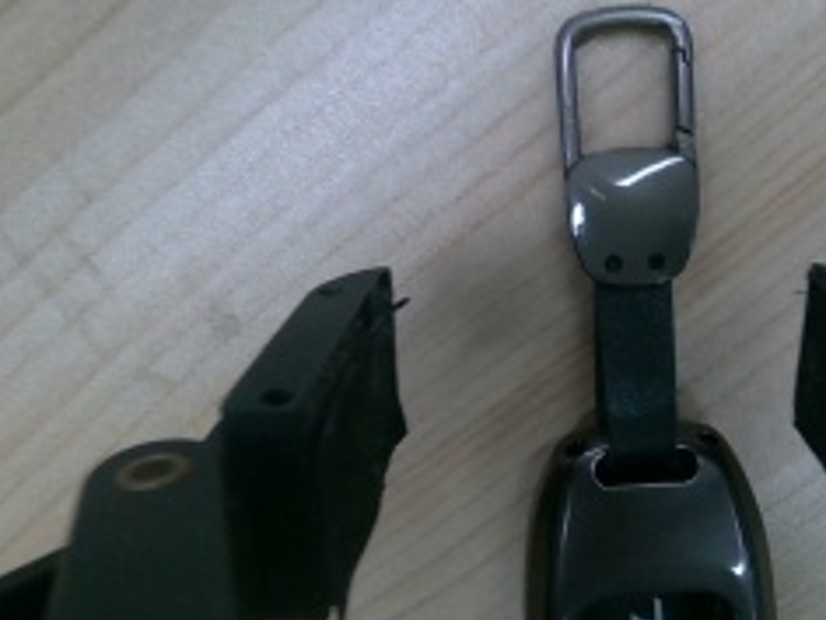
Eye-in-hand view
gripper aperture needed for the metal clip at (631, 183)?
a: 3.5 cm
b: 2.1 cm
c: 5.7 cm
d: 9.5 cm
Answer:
b
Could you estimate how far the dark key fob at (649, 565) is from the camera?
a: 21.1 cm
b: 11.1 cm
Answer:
b
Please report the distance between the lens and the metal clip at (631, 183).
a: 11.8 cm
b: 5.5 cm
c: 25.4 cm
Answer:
a
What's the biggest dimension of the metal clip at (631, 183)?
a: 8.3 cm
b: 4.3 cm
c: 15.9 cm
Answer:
b
